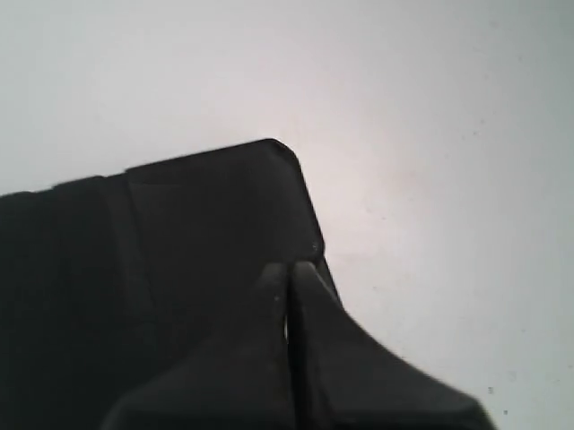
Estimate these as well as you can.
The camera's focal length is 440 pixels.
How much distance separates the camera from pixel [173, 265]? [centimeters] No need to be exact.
23 cm
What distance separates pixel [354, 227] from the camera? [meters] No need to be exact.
0.31 m
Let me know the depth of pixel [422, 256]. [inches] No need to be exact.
12 in
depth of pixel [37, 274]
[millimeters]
219 mm
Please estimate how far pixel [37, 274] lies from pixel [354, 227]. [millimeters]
193 mm
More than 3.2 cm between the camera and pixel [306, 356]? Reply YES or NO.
YES
